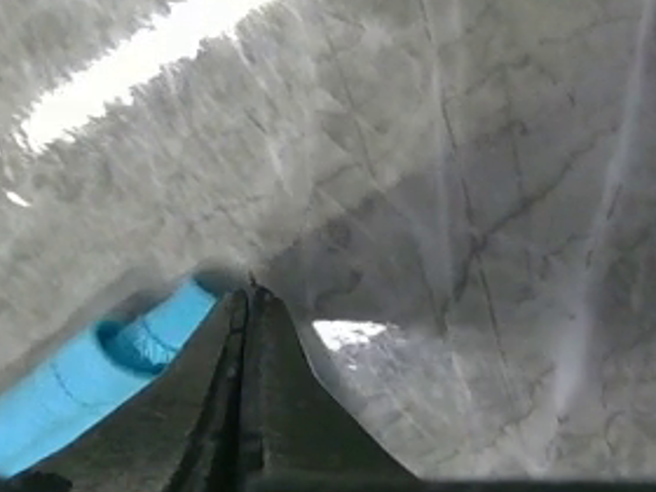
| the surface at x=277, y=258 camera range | 151 mm |
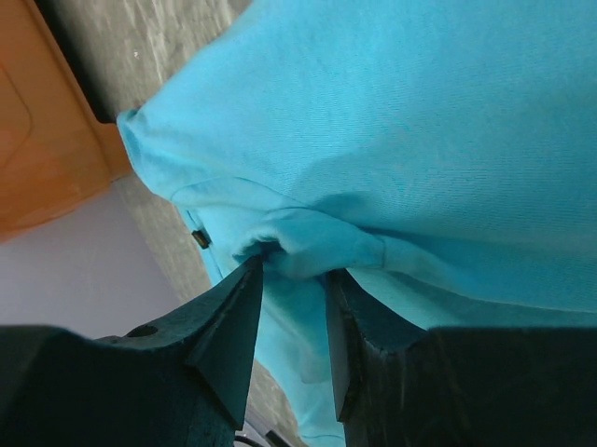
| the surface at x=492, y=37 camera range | 77 mm |
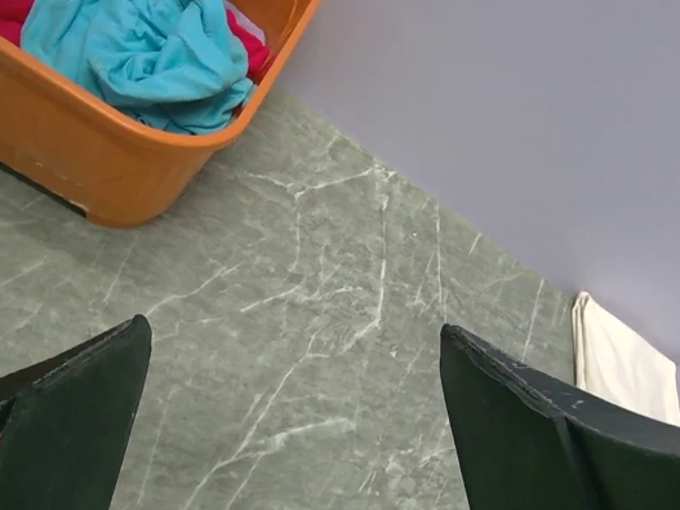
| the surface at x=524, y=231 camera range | 810 mm |
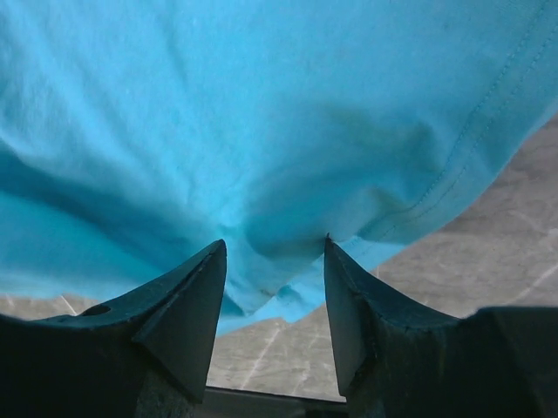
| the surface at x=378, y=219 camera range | 151 mm |
